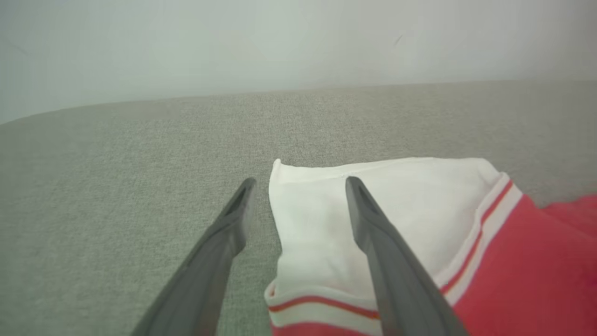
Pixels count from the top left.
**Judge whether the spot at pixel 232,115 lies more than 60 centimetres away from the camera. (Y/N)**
N

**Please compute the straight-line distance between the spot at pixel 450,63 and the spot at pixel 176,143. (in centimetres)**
I'd say 50.3 centimetres.

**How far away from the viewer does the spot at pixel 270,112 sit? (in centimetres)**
About 23.0 centimetres from the camera.

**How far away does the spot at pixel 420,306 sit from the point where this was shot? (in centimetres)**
It's about 5.6 centimetres away.

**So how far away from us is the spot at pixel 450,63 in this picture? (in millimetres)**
I'd say 428 millimetres.

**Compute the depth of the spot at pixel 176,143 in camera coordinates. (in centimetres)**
The depth is 19.5 centimetres.

